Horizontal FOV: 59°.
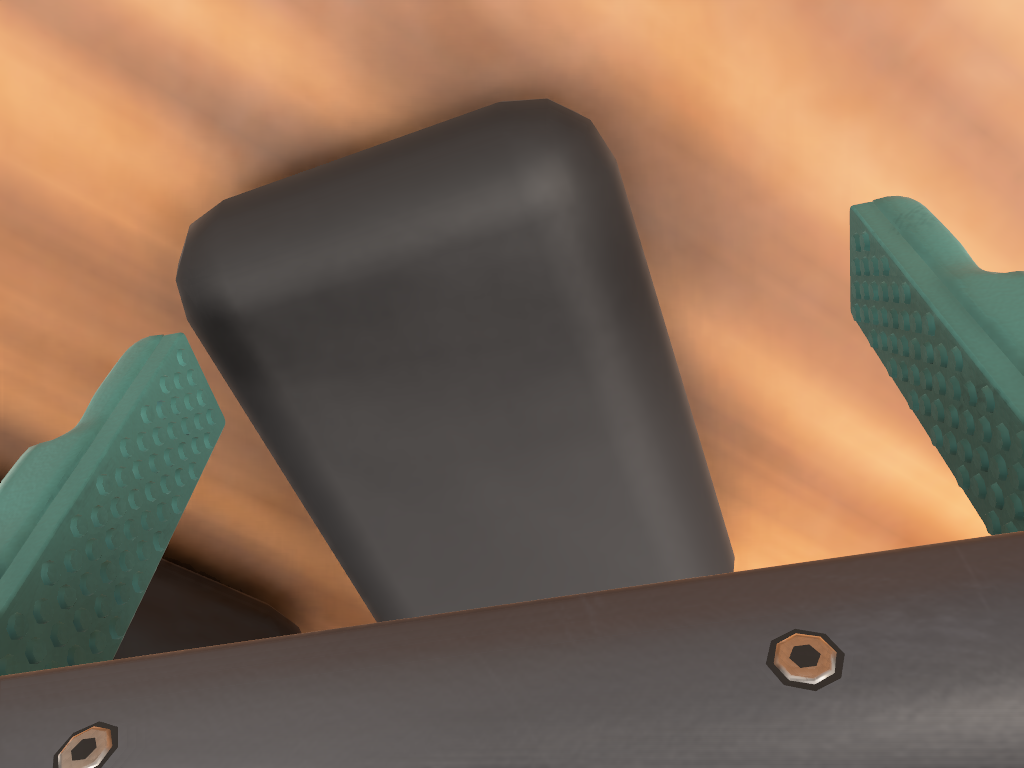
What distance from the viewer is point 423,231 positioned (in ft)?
0.514

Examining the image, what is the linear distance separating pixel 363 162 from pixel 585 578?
0.333 feet

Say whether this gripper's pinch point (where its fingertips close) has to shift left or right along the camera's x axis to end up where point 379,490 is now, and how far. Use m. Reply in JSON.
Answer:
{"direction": "left", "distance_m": 0.028}

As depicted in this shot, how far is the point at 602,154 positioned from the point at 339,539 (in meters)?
0.100

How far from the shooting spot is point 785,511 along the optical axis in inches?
9.25

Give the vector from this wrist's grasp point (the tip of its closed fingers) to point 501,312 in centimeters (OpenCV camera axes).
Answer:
(-0.2, -0.2, 1.1)

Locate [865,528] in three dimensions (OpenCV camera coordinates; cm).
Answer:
(9.4, 3.8, 23.8)

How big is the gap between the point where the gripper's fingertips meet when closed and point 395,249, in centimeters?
2.5

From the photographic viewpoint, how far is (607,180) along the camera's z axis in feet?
0.521

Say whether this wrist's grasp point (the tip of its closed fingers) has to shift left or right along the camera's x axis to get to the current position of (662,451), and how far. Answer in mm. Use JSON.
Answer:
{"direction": "right", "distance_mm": 31}

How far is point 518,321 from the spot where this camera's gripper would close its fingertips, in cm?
1.3

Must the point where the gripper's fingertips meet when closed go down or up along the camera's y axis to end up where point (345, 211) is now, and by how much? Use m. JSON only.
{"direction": "up", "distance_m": 0.020}

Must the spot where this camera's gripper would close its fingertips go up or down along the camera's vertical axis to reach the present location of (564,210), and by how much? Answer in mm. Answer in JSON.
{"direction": "up", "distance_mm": 19}

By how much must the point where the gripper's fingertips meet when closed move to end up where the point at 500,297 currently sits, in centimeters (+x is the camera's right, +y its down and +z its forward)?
(-0.2, -0.5, 1.0)

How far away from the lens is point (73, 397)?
0.714 feet

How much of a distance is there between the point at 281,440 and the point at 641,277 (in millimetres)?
79

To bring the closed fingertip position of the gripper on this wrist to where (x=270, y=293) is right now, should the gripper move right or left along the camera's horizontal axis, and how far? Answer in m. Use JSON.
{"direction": "left", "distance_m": 0.044}

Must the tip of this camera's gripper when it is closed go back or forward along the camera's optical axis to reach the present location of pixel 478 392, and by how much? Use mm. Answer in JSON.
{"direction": "forward", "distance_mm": 21}

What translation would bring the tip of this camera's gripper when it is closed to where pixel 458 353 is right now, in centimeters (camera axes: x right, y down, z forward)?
(-1.0, 0.5, 1.6)

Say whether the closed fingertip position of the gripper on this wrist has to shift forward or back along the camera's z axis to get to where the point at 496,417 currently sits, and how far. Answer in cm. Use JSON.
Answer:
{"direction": "forward", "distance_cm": 2.4}
